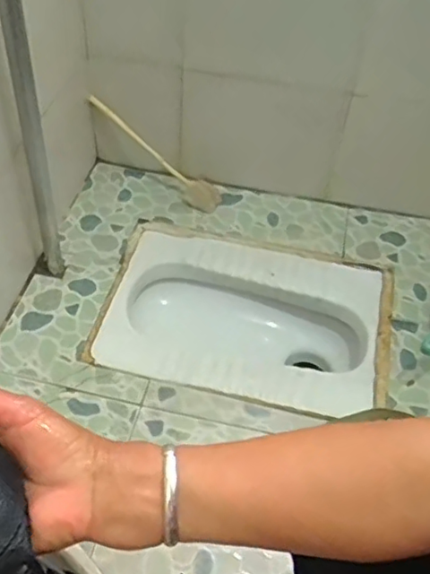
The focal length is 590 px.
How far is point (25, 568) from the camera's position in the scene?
0.309 meters

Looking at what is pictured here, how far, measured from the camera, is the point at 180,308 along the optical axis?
45.71 inches

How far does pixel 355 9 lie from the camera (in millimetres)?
1079

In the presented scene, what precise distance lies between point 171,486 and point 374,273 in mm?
936

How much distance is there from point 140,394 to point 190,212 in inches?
19.11

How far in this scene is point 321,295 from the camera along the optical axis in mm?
1155

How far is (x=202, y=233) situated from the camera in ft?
4.130

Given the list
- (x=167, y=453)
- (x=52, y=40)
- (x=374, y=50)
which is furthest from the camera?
(x=52, y=40)

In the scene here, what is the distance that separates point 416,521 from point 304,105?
3.778 feet

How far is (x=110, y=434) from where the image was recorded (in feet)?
2.955

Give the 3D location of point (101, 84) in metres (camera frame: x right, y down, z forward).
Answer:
(-0.239, -0.423, 1.255)

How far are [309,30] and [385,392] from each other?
0.701 metres

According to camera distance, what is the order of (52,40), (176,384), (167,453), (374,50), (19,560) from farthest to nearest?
1. (52,40)
2. (374,50)
3. (176,384)
4. (167,453)
5. (19,560)

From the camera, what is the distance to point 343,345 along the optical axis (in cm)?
118.3

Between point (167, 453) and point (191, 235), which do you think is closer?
point (167, 453)

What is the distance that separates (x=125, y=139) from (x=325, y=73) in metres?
0.438

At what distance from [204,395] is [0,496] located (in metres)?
0.645

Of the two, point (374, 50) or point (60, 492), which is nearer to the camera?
point (60, 492)

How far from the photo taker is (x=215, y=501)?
32.8cm

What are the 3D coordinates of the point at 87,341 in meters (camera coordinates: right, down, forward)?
(-0.224, 0.095, 1.028)

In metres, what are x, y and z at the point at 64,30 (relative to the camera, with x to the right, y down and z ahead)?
(-0.303, -0.512, 1.198)

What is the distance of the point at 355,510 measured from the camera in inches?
12.85

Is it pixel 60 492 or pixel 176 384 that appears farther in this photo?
pixel 176 384
